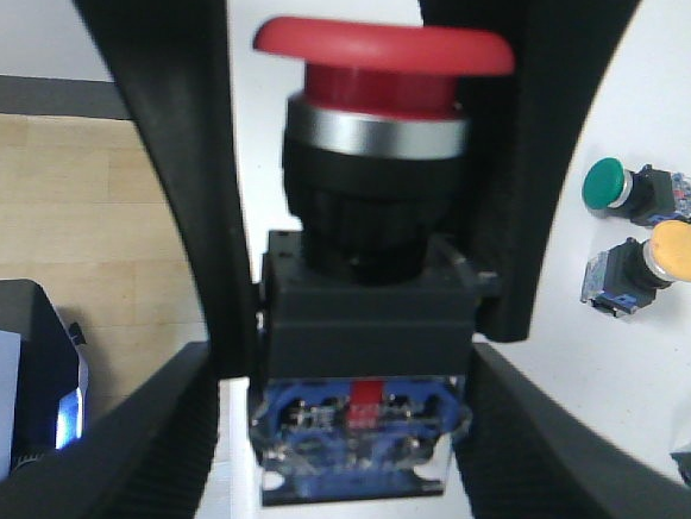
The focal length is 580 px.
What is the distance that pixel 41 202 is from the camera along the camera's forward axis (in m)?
1.009

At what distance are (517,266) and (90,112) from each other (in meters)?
1.116

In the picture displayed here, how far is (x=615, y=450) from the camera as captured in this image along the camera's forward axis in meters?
0.079

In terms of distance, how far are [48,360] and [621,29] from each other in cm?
84.4

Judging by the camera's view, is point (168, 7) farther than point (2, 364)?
No

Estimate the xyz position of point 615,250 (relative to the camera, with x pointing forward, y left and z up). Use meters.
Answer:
(0.390, -0.177, 0.006)

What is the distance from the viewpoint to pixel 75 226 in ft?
3.310

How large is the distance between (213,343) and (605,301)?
360 mm

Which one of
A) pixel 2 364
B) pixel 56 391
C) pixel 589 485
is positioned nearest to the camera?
pixel 589 485

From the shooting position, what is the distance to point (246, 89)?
408mm

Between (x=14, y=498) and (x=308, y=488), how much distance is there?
53 millimetres

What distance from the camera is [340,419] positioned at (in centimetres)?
10.1

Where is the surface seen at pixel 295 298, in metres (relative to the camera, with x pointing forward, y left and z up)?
(0.090, 0.008, -0.006)

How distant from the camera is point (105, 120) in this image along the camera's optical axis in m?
1.077

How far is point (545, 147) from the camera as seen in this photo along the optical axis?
92 millimetres

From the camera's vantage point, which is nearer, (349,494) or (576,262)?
(349,494)

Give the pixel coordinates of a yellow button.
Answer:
[680, 249]

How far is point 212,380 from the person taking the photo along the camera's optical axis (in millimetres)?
107
